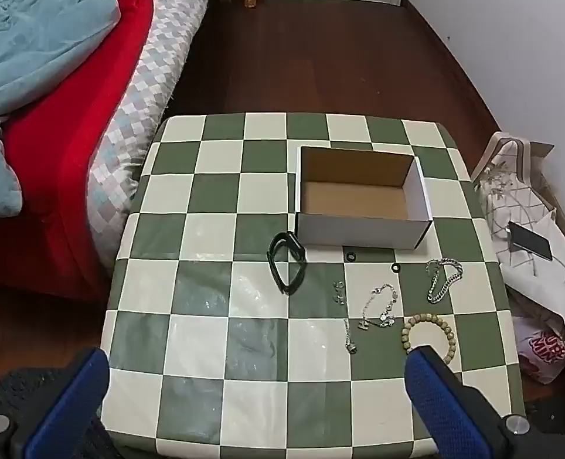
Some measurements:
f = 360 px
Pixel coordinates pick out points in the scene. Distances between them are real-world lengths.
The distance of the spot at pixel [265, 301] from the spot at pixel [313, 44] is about 165.9 cm.
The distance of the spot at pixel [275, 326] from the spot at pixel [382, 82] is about 143.0 cm.
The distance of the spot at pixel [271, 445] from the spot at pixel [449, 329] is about 27.2 cm.
